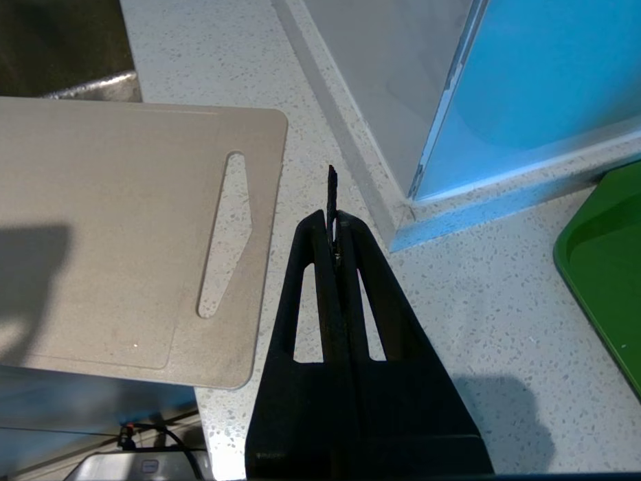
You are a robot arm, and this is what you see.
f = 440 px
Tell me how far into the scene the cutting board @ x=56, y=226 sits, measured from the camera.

0.360 m

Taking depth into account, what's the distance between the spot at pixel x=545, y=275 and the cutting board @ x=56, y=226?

0.398 m

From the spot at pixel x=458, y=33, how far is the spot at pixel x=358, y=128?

0.160 m

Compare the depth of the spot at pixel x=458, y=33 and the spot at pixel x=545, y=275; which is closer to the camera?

the spot at pixel x=458, y=33

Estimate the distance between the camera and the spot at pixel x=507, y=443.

0.304 m

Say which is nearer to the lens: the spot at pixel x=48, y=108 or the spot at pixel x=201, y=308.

the spot at pixel x=201, y=308

